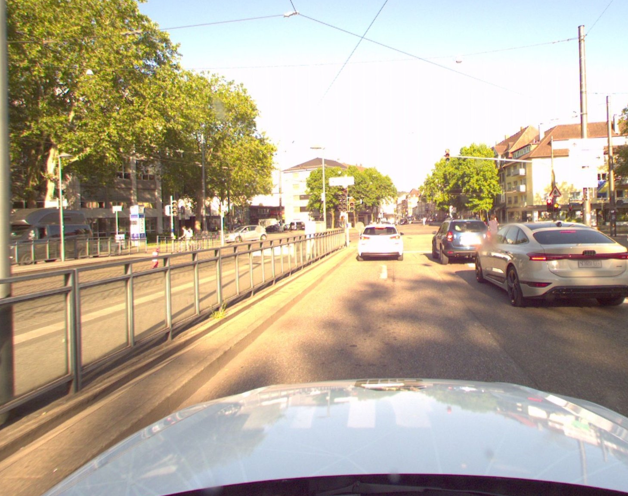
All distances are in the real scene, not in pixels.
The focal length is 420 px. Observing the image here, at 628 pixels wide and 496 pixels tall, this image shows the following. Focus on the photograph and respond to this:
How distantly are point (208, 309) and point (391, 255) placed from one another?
1083 cm

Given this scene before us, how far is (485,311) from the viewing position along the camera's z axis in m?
6.59

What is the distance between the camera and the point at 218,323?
611 cm

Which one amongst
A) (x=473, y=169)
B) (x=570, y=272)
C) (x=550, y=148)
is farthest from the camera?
(x=473, y=169)

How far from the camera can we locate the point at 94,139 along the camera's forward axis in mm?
32052

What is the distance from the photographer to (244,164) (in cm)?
5478

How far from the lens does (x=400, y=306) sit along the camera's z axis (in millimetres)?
7384

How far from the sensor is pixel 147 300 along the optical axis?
7.92m

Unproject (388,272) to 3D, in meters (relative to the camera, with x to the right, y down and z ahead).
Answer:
(2.35, 0.73, 12.68)

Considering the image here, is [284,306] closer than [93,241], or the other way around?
[284,306]

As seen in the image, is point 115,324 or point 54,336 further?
point 115,324

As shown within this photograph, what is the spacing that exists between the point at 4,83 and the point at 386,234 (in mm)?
13720

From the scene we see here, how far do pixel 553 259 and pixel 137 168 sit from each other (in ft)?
194

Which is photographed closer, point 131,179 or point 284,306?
point 284,306

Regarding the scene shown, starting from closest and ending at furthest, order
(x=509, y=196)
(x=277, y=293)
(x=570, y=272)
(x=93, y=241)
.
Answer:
(x=570, y=272), (x=277, y=293), (x=93, y=241), (x=509, y=196)

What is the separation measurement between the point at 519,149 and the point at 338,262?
6740cm

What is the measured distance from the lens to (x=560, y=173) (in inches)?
2353

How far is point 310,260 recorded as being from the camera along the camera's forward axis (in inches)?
525

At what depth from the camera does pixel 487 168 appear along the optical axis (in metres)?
67.2

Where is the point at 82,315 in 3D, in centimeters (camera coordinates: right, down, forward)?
(-184, 54, 384)

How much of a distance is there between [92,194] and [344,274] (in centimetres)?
4424

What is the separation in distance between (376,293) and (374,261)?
744cm

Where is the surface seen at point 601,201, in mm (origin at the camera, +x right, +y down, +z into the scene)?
(44338, -6935, 57593)
